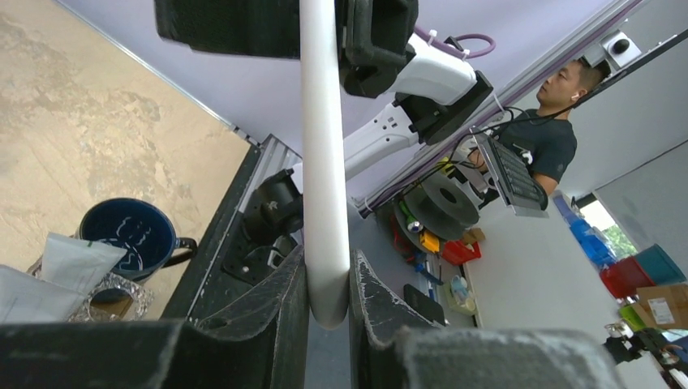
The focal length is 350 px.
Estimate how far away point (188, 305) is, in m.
0.474
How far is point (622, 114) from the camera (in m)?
2.253
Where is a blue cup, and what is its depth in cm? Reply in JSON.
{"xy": [125, 223], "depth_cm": 39.6}
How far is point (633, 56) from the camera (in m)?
0.602
